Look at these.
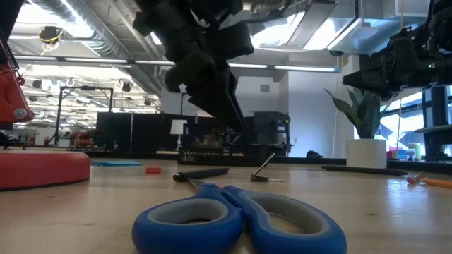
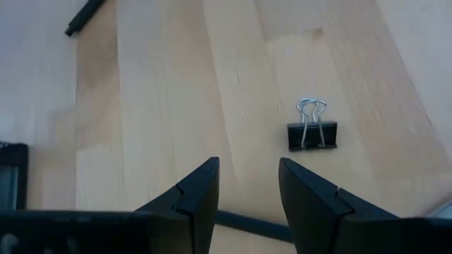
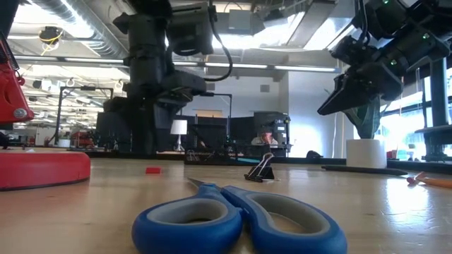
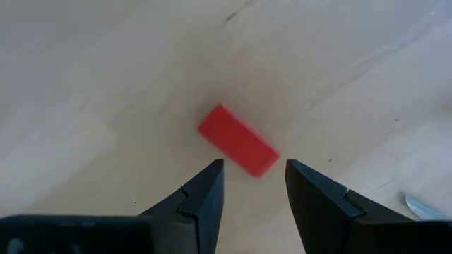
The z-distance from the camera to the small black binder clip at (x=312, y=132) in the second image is 16.3 cm.
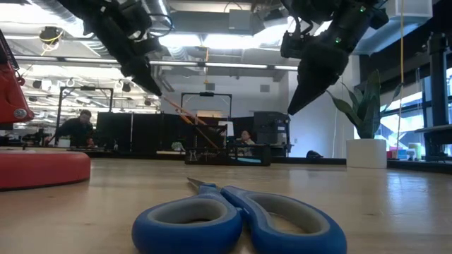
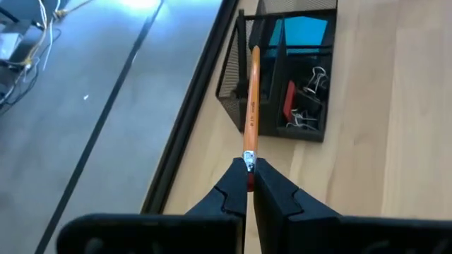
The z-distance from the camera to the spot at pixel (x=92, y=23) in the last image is 211.6 cm.
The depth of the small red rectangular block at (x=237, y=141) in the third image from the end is 12.7 cm.
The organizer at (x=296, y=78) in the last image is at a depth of 29.0 cm.
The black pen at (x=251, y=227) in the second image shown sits 16.0 cm from the camera.
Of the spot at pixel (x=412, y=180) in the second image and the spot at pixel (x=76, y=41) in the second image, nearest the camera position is the spot at pixel (x=412, y=180) in the second image.
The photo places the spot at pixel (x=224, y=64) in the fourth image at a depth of 12.1 cm.
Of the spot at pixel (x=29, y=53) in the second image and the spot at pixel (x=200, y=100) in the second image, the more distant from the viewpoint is the spot at pixel (x=29, y=53) in the second image.
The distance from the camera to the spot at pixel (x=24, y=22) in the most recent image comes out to 229.5 cm.
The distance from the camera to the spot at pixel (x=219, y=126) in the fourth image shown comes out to 12.3 cm.
